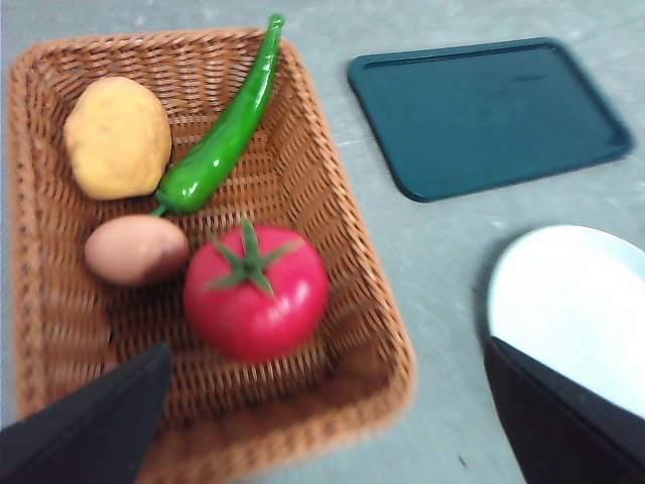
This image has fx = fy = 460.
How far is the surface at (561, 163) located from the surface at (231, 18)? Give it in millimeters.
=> roughly 343 mm
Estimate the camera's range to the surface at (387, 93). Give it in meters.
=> Roughly 0.434 m from the viewpoint.
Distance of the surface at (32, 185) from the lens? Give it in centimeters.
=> Somewhere near 26.3 cm.
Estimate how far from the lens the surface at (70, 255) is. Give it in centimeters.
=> It's roughly 27.3 cm from the lens.
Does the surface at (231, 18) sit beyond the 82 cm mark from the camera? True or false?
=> false
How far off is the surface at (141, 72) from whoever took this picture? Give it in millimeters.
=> 338 mm or so.
